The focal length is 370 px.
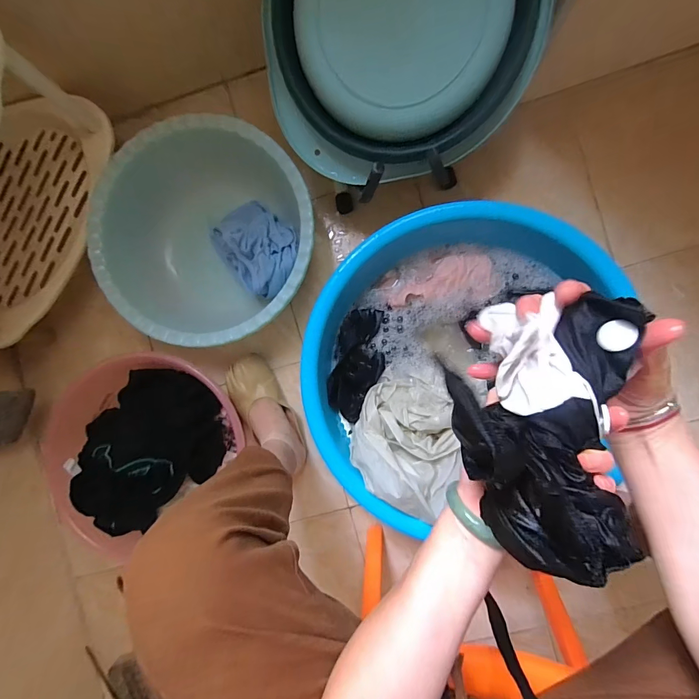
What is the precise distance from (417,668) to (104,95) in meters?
0.929

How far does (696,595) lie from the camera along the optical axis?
27.3 centimetres

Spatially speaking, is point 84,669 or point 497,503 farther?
point 84,669

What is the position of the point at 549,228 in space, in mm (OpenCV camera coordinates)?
(285, -172, 534)

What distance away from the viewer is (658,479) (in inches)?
11.73

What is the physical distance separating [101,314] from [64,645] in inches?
24.65

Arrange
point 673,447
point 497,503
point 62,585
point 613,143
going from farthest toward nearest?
1. point 62,585
2. point 613,143
3. point 673,447
4. point 497,503

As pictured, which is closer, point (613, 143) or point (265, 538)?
point (265, 538)

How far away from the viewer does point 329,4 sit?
0.478 metres

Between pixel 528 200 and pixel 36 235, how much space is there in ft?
2.989

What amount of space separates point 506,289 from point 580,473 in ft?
1.385

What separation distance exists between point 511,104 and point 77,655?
1197mm

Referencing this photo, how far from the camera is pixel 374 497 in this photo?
552mm

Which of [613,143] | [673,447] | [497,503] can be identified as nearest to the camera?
[497,503]

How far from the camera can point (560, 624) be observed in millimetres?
555

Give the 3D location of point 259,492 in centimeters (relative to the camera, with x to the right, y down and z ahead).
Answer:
(-9.6, 15.4, 40.2)

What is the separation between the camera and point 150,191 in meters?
0.671

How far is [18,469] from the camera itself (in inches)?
28.55

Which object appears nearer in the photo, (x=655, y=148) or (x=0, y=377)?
(x=655, y=148)

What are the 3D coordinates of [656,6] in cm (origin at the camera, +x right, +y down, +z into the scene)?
(44.9, -50.1, 54.8)

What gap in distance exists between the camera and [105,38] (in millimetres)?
604

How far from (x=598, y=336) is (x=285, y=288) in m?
0.459

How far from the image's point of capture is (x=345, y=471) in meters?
0.564
